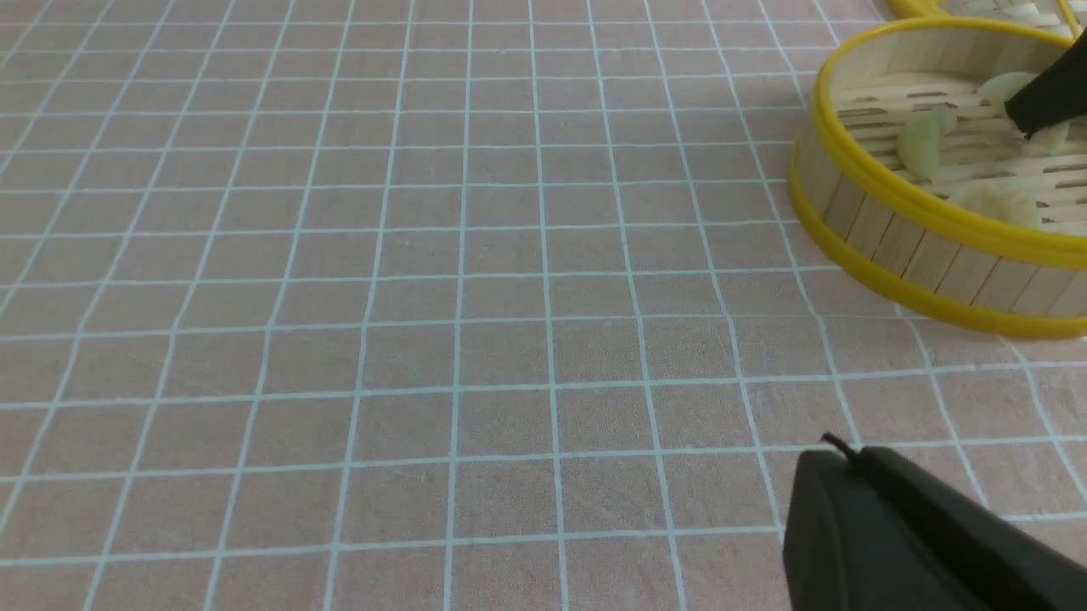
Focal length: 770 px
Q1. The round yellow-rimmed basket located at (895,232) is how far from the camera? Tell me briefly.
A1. Estimated at 399 mm.

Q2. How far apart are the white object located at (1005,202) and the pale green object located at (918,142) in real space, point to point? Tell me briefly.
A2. Somewhere around 73 mm.

